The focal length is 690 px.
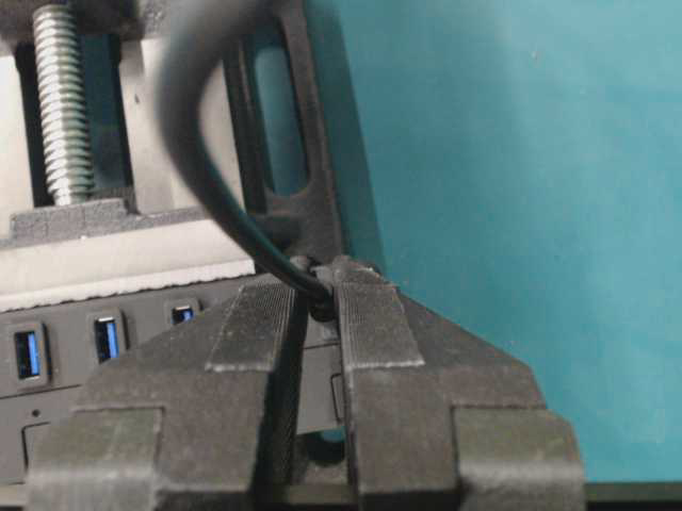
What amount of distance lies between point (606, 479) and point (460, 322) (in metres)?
0.08

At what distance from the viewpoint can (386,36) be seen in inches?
10.34

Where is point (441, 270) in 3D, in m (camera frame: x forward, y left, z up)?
(0.252, -0.038, -0.002)

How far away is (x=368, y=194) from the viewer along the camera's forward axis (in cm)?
25.5

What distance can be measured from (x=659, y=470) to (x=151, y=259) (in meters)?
0.19

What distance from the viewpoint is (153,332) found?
188 millimetres

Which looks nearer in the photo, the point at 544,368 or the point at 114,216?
the point at 114,216

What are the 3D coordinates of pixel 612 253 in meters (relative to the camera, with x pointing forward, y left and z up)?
(0.257, -0.103, 0.004)

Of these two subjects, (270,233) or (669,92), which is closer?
(270,233)

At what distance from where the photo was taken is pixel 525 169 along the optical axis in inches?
10.21

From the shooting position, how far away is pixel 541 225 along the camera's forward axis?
257mm

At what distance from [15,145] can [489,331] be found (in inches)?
6.76

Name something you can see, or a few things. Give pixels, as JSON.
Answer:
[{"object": "USB", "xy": [317, 301]}]

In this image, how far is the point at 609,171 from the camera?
261 mm

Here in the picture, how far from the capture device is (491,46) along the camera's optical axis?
10.42 inches

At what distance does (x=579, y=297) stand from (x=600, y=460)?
0.06 meters

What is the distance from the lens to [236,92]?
0.777 feet

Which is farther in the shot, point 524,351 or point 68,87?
point 524,351
